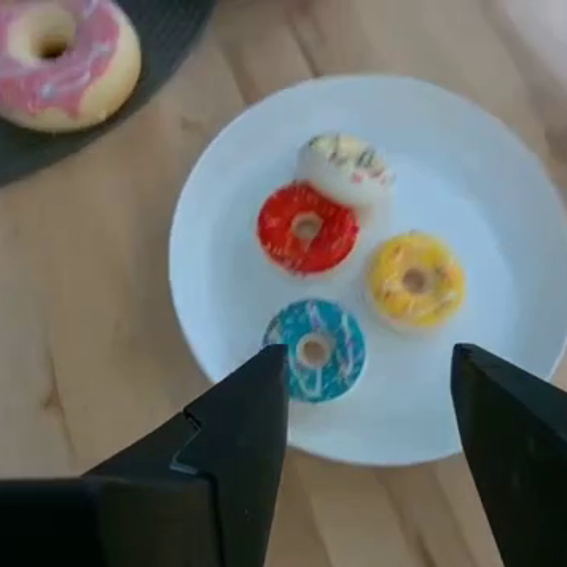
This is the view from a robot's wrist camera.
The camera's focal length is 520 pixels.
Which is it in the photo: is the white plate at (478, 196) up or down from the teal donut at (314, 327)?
up
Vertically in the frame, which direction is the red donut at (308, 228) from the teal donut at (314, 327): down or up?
up
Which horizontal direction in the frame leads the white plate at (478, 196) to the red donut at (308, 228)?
left
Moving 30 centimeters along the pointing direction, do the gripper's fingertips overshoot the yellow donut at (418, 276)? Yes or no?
yes
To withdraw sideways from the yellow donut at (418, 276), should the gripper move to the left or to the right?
left
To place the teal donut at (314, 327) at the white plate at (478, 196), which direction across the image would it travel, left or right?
right
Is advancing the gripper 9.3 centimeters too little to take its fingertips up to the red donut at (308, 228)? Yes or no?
yes
